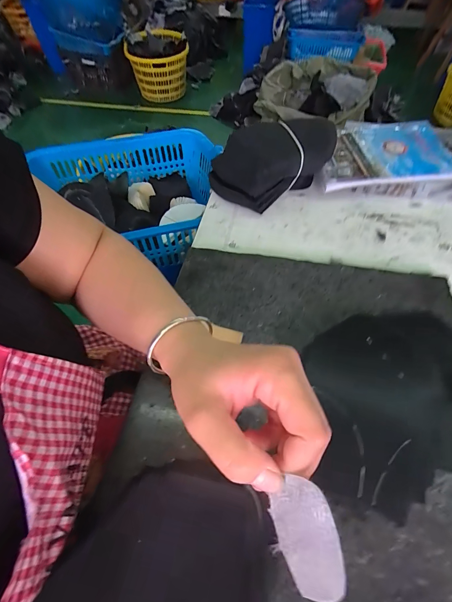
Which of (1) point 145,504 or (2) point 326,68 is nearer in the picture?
(1) point 145,504

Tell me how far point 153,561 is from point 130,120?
2.734 m

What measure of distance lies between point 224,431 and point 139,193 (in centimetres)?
82.0

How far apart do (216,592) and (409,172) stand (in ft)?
2.060

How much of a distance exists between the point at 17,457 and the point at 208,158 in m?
0.822

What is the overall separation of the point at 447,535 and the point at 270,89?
2131 mm

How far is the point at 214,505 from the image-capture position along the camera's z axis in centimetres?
22.8

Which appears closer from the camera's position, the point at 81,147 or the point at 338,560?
the point at 338,560

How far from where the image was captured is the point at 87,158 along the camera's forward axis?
0.842 m

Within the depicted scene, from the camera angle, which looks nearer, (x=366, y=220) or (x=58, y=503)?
(x=58, y=503)

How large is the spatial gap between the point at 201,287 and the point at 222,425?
265 millimetres

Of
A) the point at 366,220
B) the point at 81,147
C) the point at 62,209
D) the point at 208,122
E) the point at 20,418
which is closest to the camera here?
the point at 20,418

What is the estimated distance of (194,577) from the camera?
208 mm

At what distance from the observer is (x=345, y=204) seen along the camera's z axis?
0.525 metres

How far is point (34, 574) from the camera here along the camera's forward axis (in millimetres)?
172

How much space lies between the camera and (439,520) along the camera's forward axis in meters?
0.264

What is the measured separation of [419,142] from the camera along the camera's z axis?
1.897 feet

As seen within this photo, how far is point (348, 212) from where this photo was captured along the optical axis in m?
0.518

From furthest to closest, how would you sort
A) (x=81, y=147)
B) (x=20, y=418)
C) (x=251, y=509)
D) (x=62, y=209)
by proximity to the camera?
(x=81, y=147) → (x=62, y=209) → (x=251, y=509) → (x=20, y=418)

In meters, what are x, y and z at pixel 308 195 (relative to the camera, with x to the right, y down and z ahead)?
(0.155, -0.199, 0.545)

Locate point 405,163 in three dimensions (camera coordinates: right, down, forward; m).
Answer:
(0.332, -0.256, 0.536)

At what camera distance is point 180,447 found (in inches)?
11.84

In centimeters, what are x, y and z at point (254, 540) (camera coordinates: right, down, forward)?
(2.1, 17.3, 21.1)
